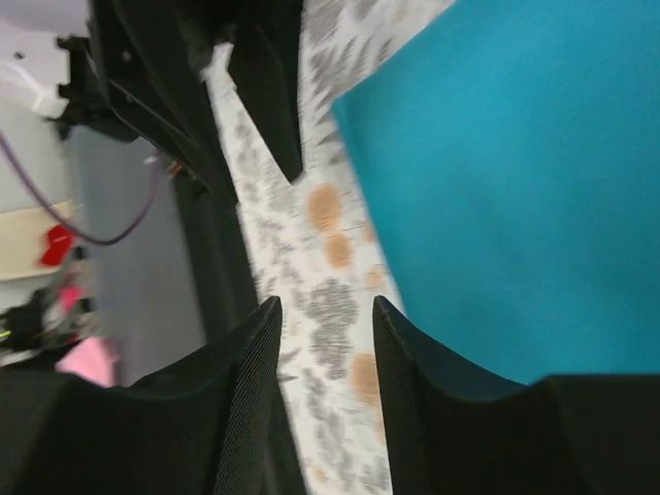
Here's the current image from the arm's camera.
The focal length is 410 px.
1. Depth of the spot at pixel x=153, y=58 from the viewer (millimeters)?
149 millimeters
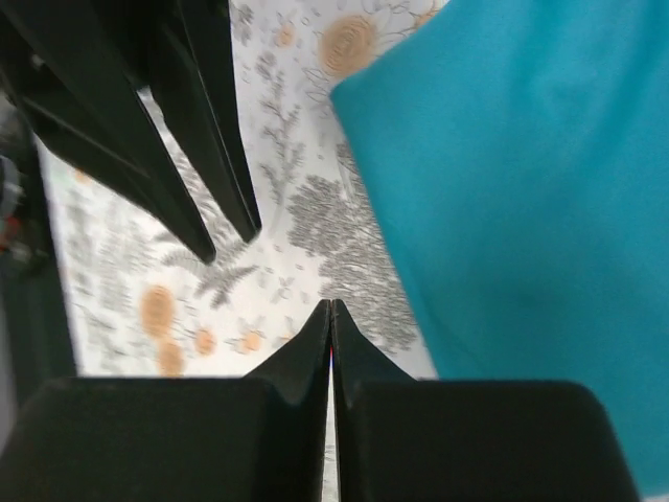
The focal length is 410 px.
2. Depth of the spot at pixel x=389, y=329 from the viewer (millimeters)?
228 millimeters
